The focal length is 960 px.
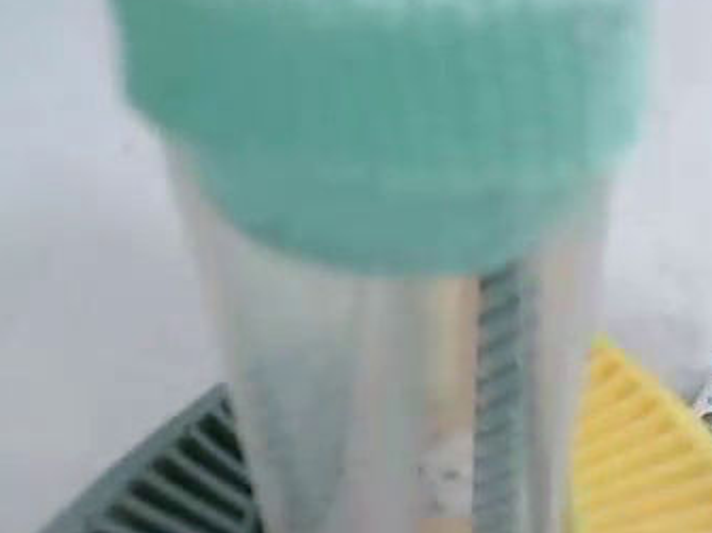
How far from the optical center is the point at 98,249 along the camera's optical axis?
1.054 ft

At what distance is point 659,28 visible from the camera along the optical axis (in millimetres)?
418

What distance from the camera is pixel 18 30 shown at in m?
0.400

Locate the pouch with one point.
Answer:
(383, 96)

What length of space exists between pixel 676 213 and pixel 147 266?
0.185m

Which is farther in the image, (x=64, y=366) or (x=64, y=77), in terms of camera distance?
(x=64, y=77)

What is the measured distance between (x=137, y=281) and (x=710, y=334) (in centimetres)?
18.4

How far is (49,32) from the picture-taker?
1.310 feet

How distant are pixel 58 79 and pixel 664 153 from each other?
0.238 metres

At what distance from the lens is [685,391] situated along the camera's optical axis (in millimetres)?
288

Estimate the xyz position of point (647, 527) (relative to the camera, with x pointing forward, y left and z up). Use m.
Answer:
(0.120, -0.036, -0.032)

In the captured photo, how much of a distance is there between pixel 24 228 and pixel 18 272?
0.020m

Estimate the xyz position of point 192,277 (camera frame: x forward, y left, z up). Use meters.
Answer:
(0.315, 0.053, -0.003)

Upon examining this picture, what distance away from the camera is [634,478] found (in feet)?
0.421

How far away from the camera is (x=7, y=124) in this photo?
14.24 inches

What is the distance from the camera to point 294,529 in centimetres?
12.6
